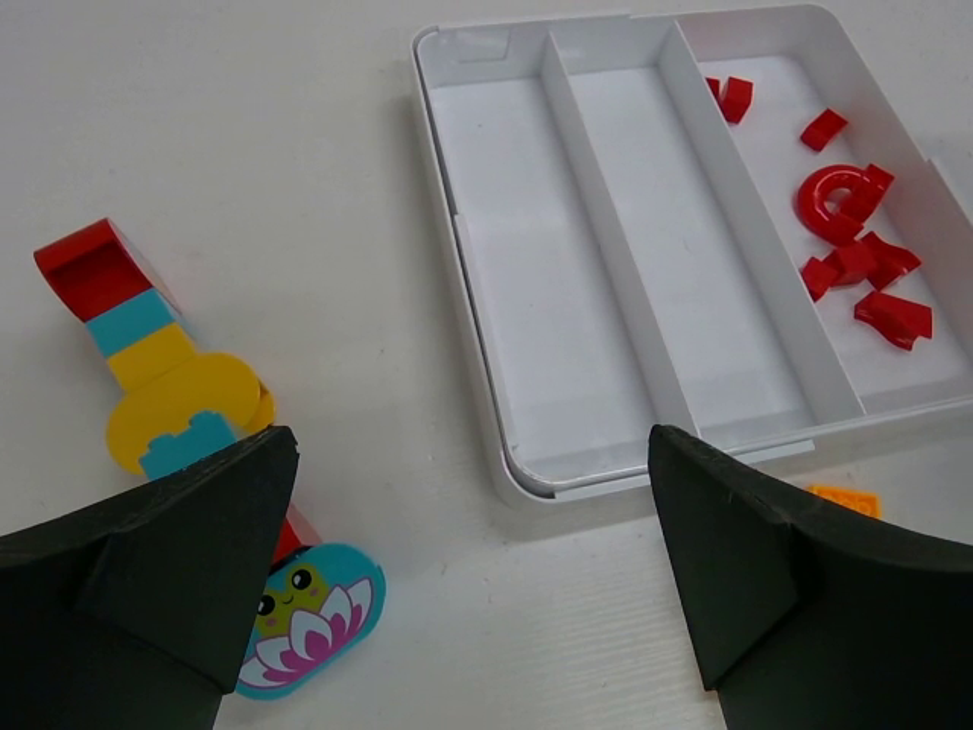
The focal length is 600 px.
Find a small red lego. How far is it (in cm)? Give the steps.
Position in the image: (826, 128)
Endpoints: (807, 146), (838, 115)
Apparent size = √((838 − 807)² + (146 − 115)²) = 44 px
True size ≈ 2.8 cm
Depth = focal length × true size / apparent size = 600 × 2.8 / 44 = 38.2 cm
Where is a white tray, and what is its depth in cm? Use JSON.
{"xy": [690, 345], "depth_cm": 30.5}
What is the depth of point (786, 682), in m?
0.082
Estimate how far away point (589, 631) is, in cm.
25.6
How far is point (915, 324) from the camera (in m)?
0.303
